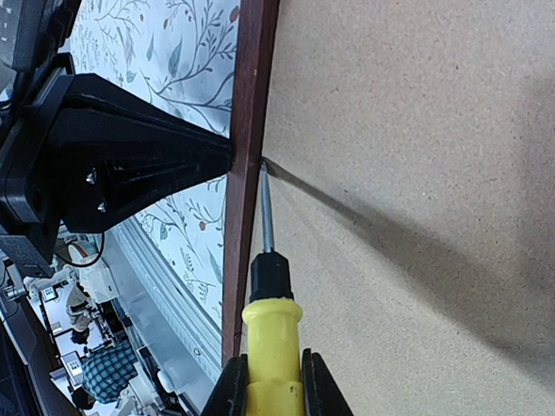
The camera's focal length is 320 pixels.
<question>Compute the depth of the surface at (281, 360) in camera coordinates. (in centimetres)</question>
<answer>The surface at (281, 360) sits about 8.3 cm away.</answer>
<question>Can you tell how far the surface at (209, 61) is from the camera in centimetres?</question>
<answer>16.5 cm, roughly.</answer>
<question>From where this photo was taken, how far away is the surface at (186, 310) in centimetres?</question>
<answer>I'd estimate 33.6 cm.</answer>
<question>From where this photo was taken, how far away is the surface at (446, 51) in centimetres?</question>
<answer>Around 7.1 cm.</answer>
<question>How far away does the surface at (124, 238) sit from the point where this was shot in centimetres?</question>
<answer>It's roughly 45.0 cm from the lens.</answer>
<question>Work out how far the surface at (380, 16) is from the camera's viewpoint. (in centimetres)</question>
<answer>Estimated at 8.1 cm.</answer>
